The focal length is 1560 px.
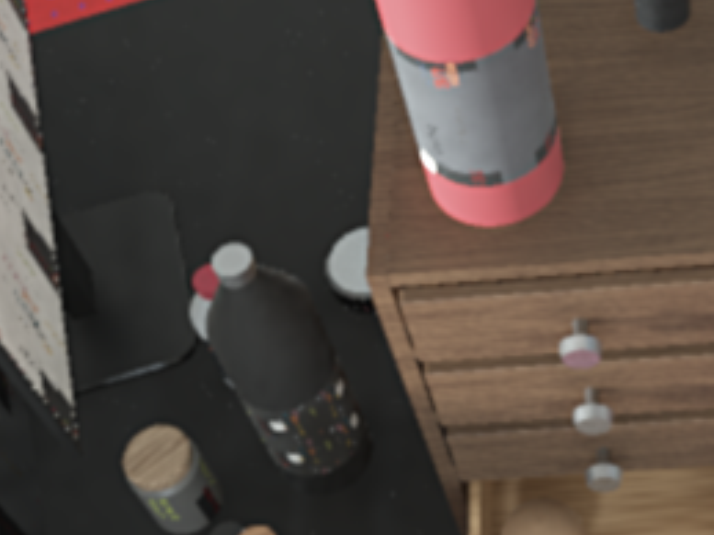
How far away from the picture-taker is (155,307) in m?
1.577

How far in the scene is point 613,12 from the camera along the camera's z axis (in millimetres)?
1074

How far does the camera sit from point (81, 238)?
164.8 centimetres

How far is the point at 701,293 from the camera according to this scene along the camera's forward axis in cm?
96.1

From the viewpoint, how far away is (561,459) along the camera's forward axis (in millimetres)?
1151

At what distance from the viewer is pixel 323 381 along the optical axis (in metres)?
1.303
